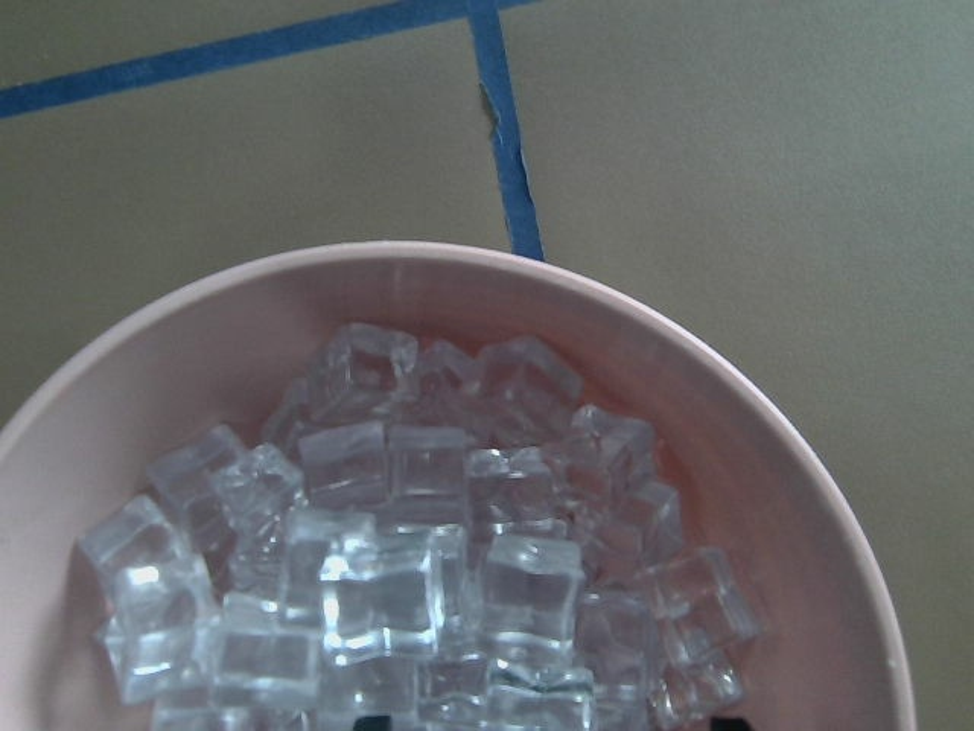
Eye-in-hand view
Edge to edge, the ice @ (343, 457) spans 0.02 meters.
In camera coordinates, the pink bowl has a depth of 0.17 meters.
